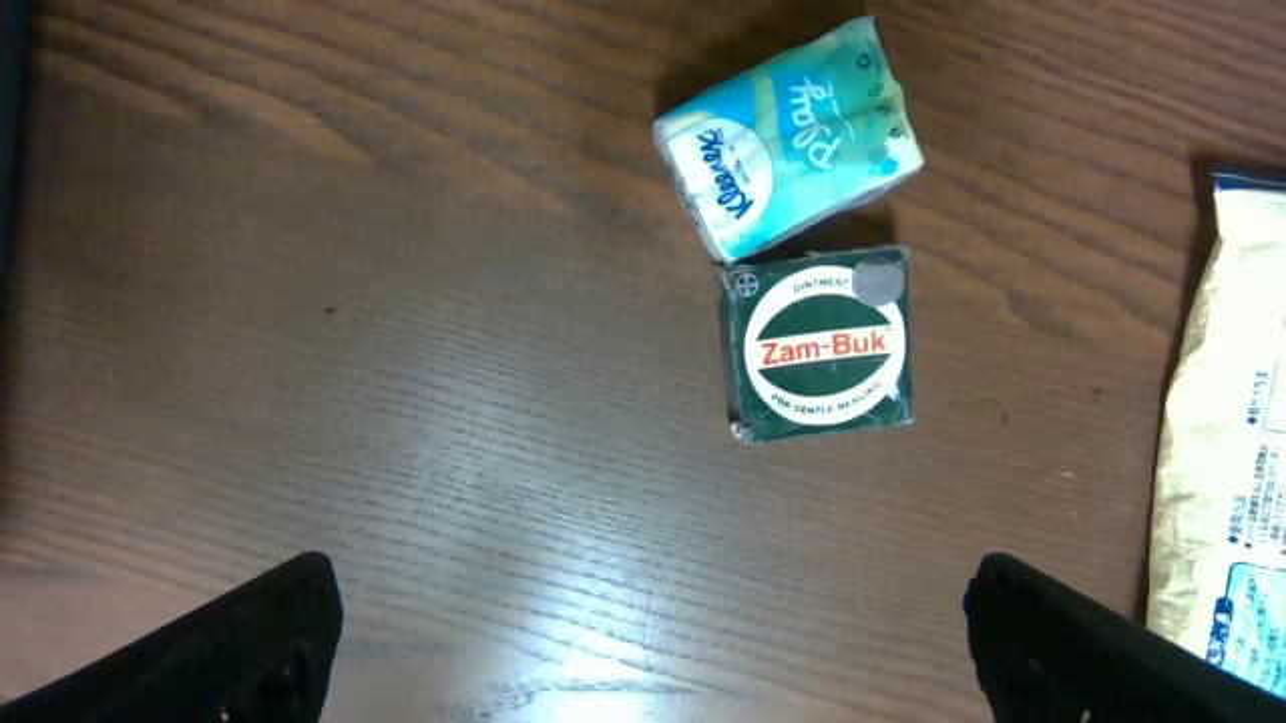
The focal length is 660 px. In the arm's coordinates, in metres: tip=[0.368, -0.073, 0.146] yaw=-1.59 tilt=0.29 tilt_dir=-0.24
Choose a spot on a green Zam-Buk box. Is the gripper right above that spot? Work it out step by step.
Green Zam-Buk box: at (814, 318)
Spot straight below the gripper: (619, 381)
Gap right in the image ≈ 0.067 m
Gap up in the image ≈ 0.026 m
Image right, in the arm's axes = (cos(yaw), sin(yaw)) = (cos(-1.59), sin(-1.59)) = (-0.019, -1.000)
Image up, in the arm's axes = (-sin(yaw), cos(yaw)) = (1.000, -0.019)
Move = gap right × image right + gap up × image up = 0.067 × (-0.019, -1.000) + 0.026 × (1.000, -0.019) = (0.025, -0.067) m
Goal = tip + move = (0.368, -0.073) + (0.025, -0.067) = (0.393, -0.140) m
Distance to move = √(0.025² + (-0.067)²) = 0.072 m
Lined up (within 0.02 m)? 0.072 ≥ 0.02, so no
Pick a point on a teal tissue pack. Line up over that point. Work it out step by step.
Teal tissue pack: at (788, 143)
Spot straight below the gripper: (619, 381)
Gap right in the image ≈ 0.051 m
Gap up in the image ≈ 0.082 m
Image right, in the arm's axes = (cos(yaw), sin(yaw)) = (cos(-1.59), sin(-1.59)) = (-0.019, -1.000)
Image up, in the arm's axes = (-sin(yaw), cos(yaw)) = (1.000, -0.019)
Move = gap right × image right + gap up × image up = 0.051 × (-0.019, -1.000) + 0.082 × (1.000, -0.019) = (0.081, -0.053) m
Goal = tip + move = (0.368, -0.073) + (0.081, -0.053) = (0.449, -0.126) m
Distance to move = √(0.081² + (-0.053)²) = 0.097 m
Lined up to begin with (within 0.02 m)? 0.097 ≥ 0.02, so no
